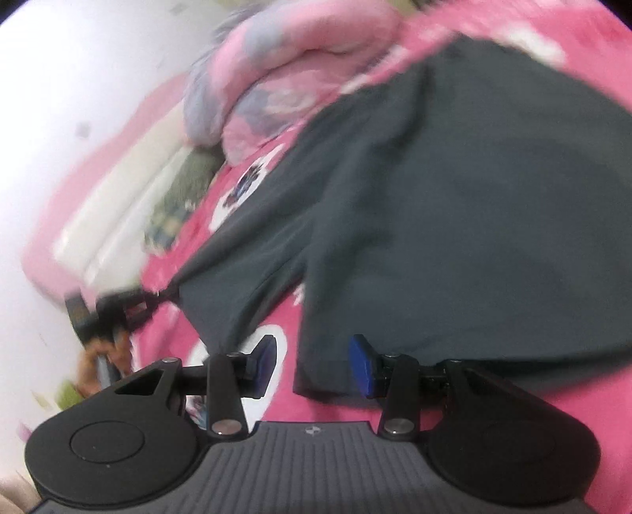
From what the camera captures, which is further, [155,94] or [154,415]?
[155,94]

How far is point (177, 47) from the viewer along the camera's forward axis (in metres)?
1.096

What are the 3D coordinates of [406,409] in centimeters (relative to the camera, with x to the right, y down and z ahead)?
(2.1, 3.3, 6.2)

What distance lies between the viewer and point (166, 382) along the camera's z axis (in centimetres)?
6.9

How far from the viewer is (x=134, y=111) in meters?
0.982

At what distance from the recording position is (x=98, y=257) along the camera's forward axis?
0.898 metres

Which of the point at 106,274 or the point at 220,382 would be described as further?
the point at 106,274

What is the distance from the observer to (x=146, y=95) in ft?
3.332

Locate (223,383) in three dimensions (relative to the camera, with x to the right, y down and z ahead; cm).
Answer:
(-2.5, 3.1, 7.4)

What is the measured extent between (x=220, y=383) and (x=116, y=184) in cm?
119.4

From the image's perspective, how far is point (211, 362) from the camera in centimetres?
8.5

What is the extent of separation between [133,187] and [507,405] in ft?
4.075

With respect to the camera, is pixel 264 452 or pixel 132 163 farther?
pixel 132 163

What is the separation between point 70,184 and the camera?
81.7 centimetres

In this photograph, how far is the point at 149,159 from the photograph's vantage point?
3.311ft

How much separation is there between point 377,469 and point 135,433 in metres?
0.048

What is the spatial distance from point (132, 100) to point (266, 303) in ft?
4.422

